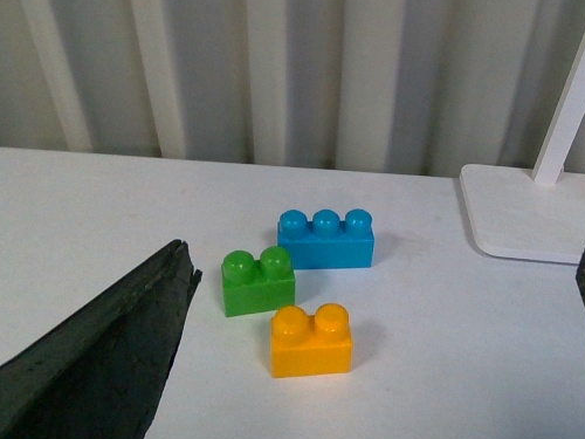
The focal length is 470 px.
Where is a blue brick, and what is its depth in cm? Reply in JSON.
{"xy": [325, 242], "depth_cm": 46.8}
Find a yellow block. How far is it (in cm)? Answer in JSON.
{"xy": [309, 344], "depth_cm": 36.6}
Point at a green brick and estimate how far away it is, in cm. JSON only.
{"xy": [257, 286], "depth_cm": 41.5}
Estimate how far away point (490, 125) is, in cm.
64.8
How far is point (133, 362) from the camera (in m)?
0.076
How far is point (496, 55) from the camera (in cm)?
59.7
